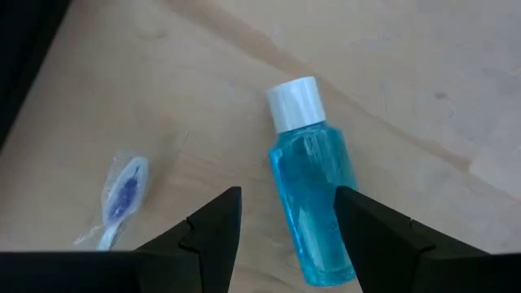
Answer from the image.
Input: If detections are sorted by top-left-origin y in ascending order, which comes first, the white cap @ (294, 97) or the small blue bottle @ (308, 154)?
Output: The white cap.
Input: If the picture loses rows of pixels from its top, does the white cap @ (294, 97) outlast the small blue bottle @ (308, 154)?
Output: No.
